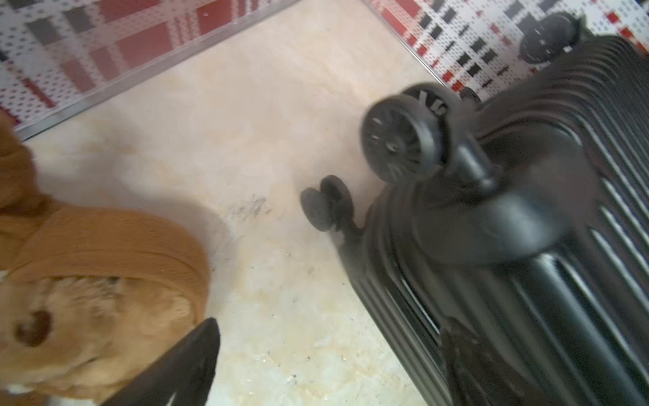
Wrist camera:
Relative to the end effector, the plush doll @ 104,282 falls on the left.
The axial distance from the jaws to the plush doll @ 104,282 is 0.036 m.
